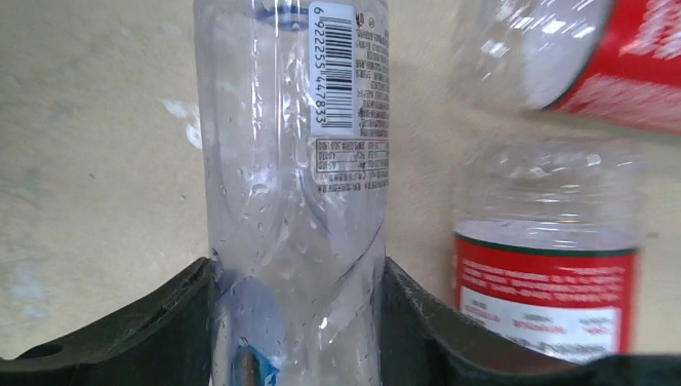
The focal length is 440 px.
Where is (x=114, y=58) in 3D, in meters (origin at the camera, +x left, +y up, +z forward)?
(0.107, 0.064, 0.203)

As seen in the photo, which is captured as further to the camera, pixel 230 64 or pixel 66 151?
pixel 66 151

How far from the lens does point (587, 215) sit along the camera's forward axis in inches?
5.61

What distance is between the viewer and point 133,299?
21.3cm

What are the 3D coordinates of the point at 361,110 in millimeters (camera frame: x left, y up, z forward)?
(-5, 21, 114)

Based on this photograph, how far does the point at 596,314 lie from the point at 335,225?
0.298 feet

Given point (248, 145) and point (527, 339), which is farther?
point (527, 339)

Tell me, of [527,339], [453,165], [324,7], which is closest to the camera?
[324,7]

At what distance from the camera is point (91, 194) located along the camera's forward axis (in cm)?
20.9

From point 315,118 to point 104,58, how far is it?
148 millimetres

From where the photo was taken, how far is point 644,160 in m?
0.198

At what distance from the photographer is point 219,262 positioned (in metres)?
0.118

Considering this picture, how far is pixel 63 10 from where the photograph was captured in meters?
0.202

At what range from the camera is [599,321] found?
0.141 m

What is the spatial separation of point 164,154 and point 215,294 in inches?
4.23

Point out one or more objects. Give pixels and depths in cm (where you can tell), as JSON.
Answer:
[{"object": "desk", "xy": [33, 200], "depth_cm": 21.1}, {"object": "clear plastic bottle", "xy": [294, 139]}]

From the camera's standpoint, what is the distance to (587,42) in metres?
0.137

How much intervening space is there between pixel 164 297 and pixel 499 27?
12.6cm
